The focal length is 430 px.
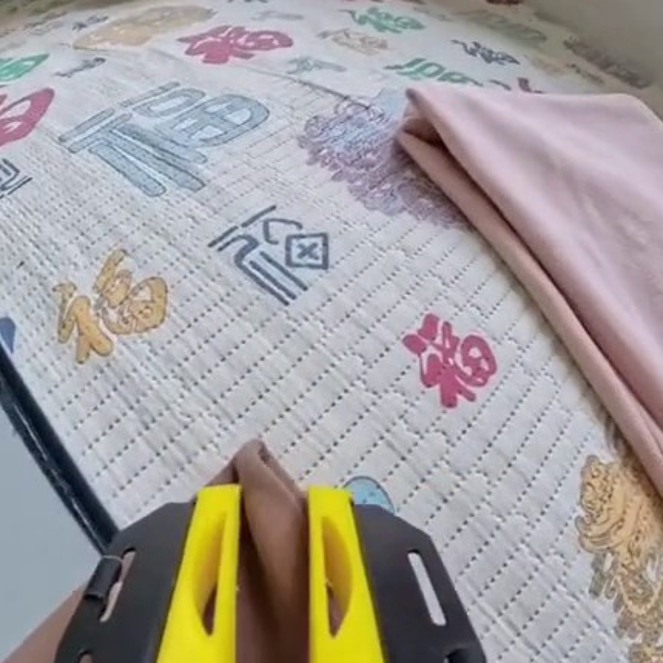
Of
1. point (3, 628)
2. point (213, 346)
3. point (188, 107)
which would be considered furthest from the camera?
point (188, 107)

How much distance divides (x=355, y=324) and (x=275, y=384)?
82 millimetres

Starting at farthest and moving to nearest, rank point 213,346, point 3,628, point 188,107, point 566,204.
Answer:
1. point 188,107
2. point 566,204
3. point 213,346
4. point 3,628

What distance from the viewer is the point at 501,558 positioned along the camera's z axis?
254mm

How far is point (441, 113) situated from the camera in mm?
444

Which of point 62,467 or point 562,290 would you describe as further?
point 562,290

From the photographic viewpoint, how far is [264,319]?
341 millimetres

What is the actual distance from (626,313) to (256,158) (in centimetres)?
38.8

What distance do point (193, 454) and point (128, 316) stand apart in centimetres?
13.4

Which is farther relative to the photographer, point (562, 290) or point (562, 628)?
point (562, 290)

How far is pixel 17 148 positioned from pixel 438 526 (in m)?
0.656

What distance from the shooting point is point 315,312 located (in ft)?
1.147

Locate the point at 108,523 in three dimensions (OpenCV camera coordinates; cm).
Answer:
(-14.4, 11.6, 23.4)

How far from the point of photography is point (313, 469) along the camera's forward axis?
27.4 cm

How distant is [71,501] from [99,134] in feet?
1.520

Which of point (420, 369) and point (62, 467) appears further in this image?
point (420, 369)

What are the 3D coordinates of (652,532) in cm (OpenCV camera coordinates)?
(27.0, 13.5, 27.7)

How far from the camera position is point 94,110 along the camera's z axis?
1.755ft

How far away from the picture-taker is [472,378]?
32.9cm

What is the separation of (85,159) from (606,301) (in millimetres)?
554

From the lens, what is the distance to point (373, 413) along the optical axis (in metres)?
0.304

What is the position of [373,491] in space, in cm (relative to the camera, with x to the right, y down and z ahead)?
(3.0, 10.3, 27.2)

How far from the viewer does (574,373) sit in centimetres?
34.7
